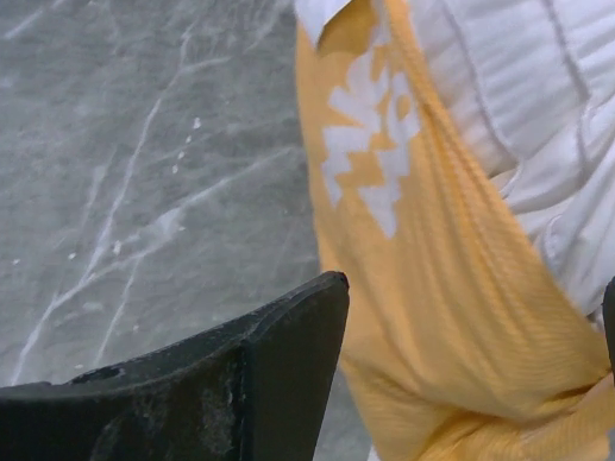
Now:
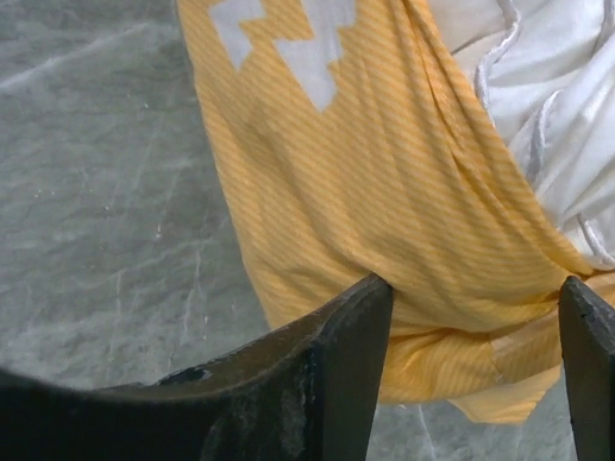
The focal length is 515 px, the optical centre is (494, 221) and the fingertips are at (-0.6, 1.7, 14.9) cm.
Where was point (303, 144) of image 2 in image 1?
[376, 265]
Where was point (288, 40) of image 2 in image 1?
[367, 187]
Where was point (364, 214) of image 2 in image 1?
[417, 320]
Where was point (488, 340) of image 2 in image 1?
[518, 430]
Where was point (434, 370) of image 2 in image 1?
[474, 456]
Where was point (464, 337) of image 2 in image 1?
[498, 426]
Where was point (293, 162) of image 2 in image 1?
[369, 279]
